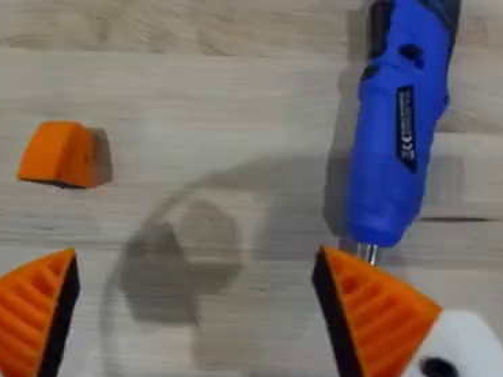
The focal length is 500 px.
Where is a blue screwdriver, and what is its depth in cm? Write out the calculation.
Pixel: (411, 25)
Endpoints: (358, 124), (432, 134)
Span in the image = sqrt((432 - 358)^2 + (134 - 124)^2) = 75 px
Actual span: about 4.3 cm
Depth = focal length * actual span / span in the image = 500 * 4.3 / 75 = 28.7 cm
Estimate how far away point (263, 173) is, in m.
0.342
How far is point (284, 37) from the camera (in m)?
0.337
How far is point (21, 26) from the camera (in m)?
0.343
